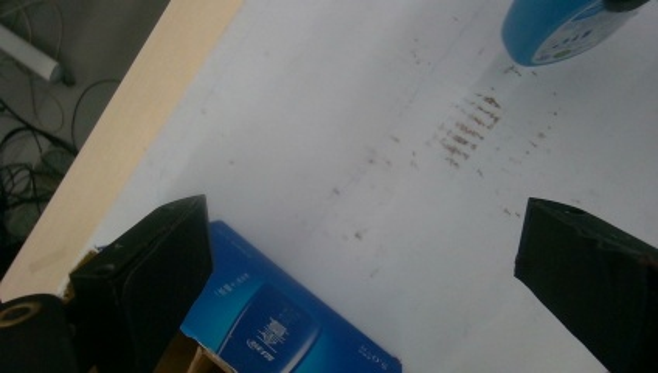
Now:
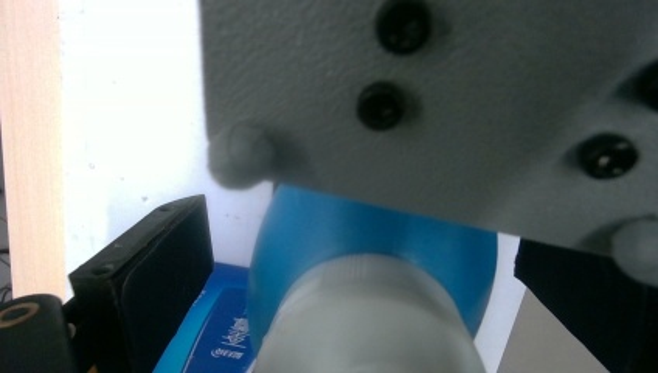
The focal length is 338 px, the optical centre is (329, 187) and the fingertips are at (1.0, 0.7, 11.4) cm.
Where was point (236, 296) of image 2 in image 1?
[275, 295]
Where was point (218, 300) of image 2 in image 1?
[258, 291]
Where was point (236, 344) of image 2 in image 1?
[269, 344]
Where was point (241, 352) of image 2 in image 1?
[272, 355]
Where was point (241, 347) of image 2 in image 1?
[273, 350]
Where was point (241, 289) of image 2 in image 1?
[279, 291]
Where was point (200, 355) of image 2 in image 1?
[238, 338]
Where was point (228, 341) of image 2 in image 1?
[263, 338]
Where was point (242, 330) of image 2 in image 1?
[276, 333]
